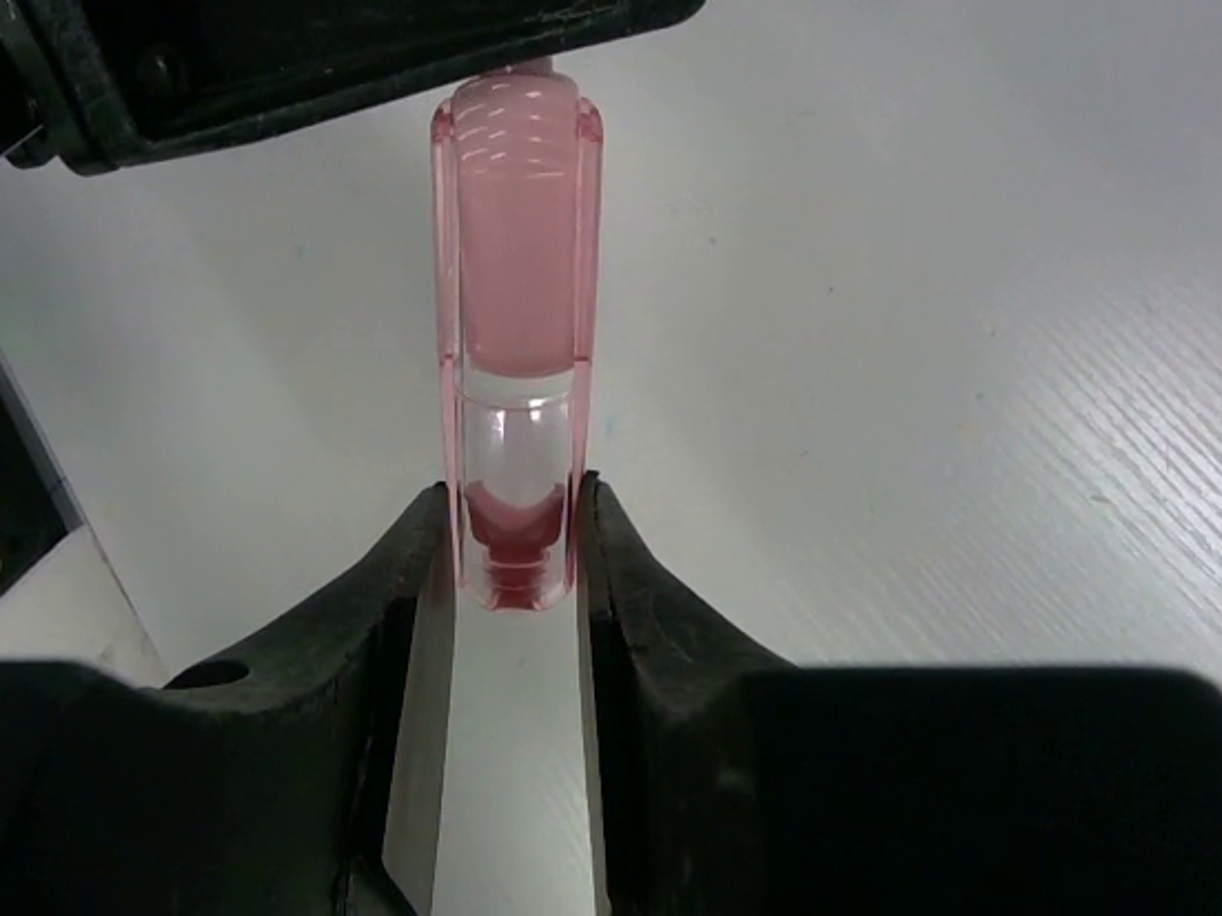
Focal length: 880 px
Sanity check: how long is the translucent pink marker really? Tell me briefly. The longest measurement of the translucent pink marker is around 85 mm.
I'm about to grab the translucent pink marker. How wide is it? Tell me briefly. The breadth of the translucent pink marker is about 24 mm.
